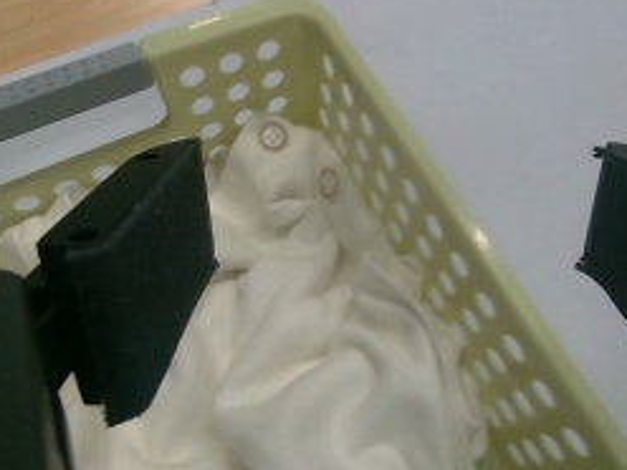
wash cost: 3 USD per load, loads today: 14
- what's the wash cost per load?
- 3 USD
- Tell me which of point (324,294) and point (448,21) sits nearer to the lens.
- Out of point (324,294) and point (448,21), closest to the camera is point (324,294).
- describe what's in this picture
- A robot gripper's black fingers are over a yellow-green plastic basket with holes in its sides, holding crumpled off-white fabric with snap buttons.
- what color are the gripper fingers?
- Black
- Tell me if the yellow basket @ (486,342) is nearer to the camera than 26 cm.
- yes
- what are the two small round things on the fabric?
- Snap buttons, by the look of them
- please estimate depth for point (319,430)
- Point (319,430) sits 17.1 cm from the camera.
